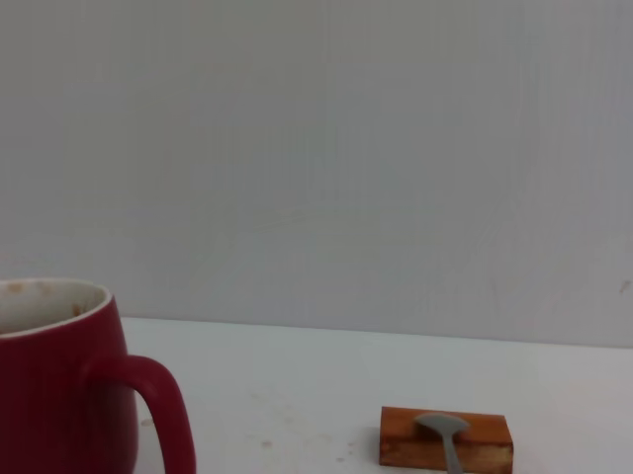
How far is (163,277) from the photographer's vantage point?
47.6 cm

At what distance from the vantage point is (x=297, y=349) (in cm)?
42.6

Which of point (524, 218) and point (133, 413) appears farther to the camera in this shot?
point (524, 218)

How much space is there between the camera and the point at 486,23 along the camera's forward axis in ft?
1.281

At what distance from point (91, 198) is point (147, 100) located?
0.301ft

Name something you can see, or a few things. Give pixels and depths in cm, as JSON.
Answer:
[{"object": "orange block", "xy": [406, 438], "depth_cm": 27.8}]

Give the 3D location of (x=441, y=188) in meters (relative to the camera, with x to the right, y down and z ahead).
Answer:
(0.084, -0.036, 0.423)

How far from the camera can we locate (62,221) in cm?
47.6

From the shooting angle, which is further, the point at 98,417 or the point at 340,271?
the point at 340,271

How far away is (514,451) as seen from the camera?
0.298 metres

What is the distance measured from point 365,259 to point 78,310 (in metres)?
0.228

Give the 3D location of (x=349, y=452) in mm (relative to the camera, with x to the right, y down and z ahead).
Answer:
(13, 105, 295)

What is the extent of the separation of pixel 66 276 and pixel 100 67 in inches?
6.70

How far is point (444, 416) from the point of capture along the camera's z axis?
0.288 m

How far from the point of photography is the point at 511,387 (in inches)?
14.53

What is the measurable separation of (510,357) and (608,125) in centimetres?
16.8

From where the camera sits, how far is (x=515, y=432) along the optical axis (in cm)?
31.7

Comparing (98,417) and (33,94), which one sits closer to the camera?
(98,417)
